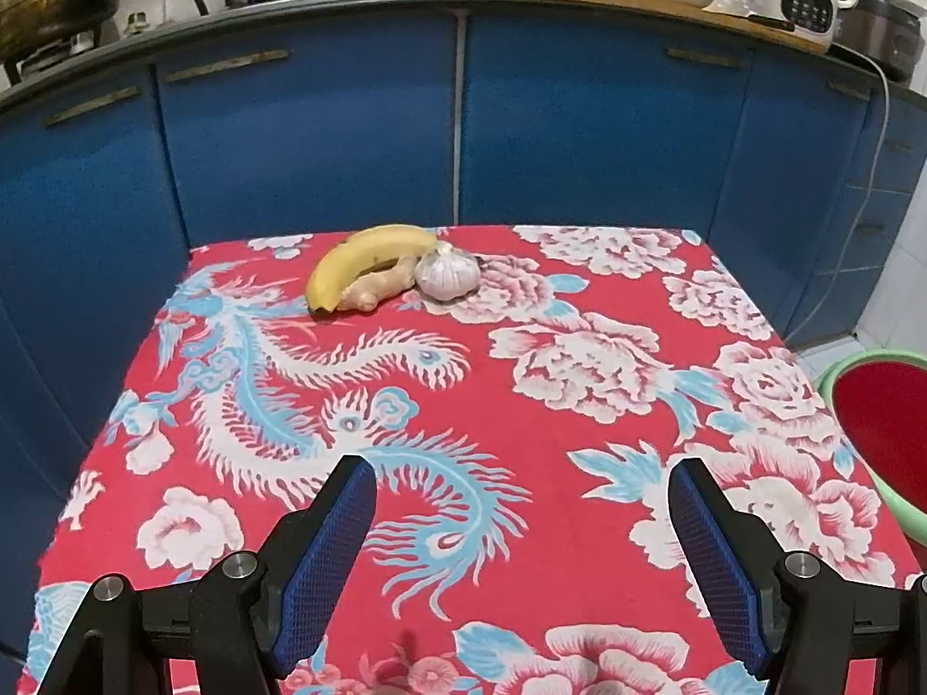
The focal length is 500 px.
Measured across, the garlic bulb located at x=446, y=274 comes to 4.9 centimetres.
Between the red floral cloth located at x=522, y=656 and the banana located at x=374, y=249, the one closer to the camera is the red floral cloth.
